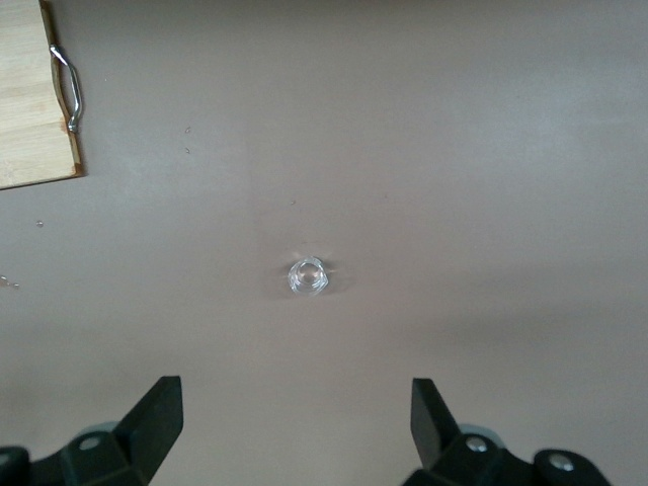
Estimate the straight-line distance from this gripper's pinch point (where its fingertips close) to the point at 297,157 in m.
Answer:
0.430

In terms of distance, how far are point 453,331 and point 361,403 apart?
0.572ft

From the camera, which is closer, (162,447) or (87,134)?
(162,447)

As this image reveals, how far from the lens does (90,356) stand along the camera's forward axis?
591 millimetres

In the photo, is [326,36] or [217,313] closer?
[326,36]

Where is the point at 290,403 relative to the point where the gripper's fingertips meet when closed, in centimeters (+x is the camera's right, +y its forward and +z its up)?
(-4.4, 42.9, -18.1)

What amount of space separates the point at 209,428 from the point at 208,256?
0.268 m

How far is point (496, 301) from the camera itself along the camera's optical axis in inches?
22.40

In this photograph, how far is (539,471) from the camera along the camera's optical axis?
96 millimetres

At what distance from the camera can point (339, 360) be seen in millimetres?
584

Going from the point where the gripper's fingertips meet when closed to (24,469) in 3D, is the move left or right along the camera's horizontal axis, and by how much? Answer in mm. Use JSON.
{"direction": "left", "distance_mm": 68}

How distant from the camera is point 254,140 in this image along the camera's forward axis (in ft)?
1.806

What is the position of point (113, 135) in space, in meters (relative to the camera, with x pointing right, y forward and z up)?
(-0.302, 0.553, 0.156)

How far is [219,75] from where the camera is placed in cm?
54.1

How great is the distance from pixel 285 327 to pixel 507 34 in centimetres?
51.4

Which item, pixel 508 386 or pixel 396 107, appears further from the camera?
pixel 508 386

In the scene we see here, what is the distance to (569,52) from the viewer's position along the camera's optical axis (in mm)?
530

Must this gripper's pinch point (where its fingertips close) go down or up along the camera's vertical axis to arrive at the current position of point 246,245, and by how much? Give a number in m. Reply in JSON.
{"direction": "up", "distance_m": 0.058}

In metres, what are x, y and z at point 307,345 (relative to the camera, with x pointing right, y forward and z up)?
(-0.029, 0.582, -0.150)

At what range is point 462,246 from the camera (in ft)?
1.842

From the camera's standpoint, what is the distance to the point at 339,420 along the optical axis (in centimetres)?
59.4

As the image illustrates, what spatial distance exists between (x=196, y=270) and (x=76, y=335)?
8.42 inches

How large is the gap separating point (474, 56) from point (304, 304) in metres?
0.420

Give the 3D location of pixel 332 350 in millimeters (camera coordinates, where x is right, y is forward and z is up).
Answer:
(9, 582, -158)

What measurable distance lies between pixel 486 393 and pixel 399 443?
0.153 meters
